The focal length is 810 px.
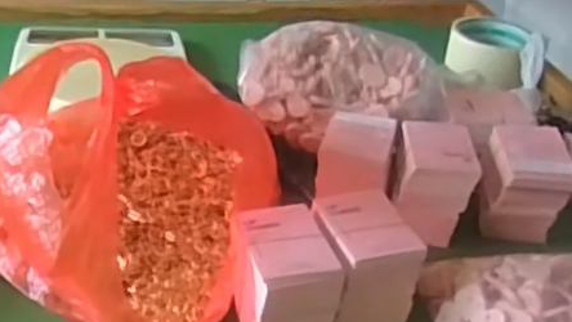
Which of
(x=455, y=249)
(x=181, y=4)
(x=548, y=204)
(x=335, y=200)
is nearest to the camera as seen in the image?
(x=335, y=200)

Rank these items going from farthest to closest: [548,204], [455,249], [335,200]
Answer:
1. [455,249]
2. [548,204]
3. [335,200]

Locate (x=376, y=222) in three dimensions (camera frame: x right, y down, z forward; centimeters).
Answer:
(5.5, 3.7, 49.1)

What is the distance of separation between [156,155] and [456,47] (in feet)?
1.17

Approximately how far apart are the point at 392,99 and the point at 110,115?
283mm

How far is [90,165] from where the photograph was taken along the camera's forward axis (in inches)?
15.81

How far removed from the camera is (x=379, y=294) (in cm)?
47.9

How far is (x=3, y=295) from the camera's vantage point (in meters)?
0.49

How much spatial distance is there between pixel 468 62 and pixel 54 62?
488mm

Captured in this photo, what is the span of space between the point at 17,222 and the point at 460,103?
0.35 meters

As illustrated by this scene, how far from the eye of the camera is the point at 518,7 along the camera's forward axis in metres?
1.57

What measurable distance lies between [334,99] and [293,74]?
0.124 ft

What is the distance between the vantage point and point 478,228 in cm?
60.4

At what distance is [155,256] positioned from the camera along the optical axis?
0.54 metres

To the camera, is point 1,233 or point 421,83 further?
point 421,83

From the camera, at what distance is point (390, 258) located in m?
0.47

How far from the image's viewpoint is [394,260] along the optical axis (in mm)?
472

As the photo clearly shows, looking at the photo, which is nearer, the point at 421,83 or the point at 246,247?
the point at 246,247

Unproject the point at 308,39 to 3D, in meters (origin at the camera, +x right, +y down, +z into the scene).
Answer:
(0.018, -0.098, 0.652)

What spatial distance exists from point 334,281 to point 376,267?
0.03m

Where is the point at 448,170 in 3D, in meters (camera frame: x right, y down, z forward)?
(0.112, 0.007, 0.557)

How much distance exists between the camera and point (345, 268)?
1.503ft

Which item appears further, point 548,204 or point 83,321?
point 548,204
